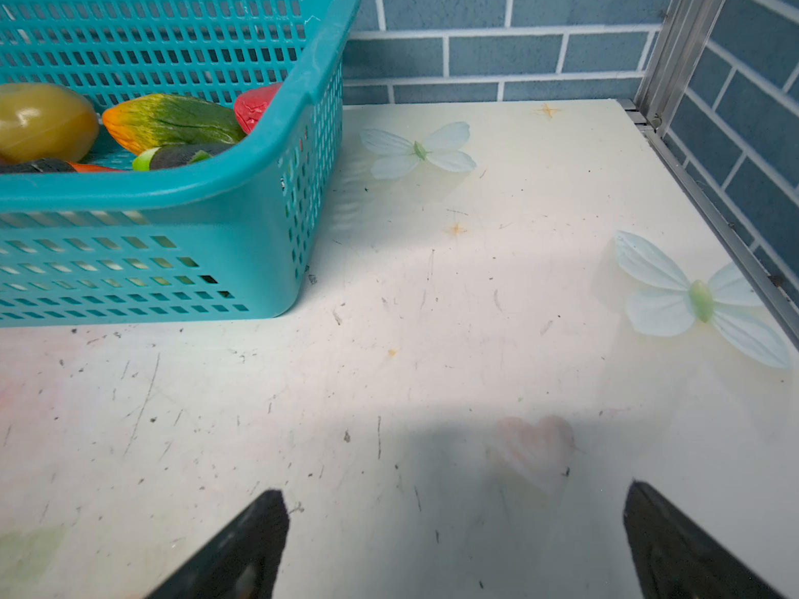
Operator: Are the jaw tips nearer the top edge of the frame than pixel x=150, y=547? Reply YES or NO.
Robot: YES
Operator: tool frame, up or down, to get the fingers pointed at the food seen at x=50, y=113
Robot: up
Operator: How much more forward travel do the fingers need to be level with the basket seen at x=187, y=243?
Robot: 8 cm
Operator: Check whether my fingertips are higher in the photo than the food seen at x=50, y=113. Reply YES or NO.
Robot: NO
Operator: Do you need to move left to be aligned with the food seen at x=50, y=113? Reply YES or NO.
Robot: YES
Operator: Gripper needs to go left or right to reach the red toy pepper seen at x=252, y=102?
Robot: left
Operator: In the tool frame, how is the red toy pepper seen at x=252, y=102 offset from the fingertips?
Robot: left 15 cm, then up 10 cm, then forward 24 cm
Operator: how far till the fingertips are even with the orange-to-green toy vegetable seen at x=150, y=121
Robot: 22 cm
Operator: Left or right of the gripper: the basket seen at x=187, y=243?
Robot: left
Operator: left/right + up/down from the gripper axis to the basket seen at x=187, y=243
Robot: left 11 cm, then up 4 cm
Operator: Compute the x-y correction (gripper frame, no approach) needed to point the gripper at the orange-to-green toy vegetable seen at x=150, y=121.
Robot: left 22 cm, then up 9 cm
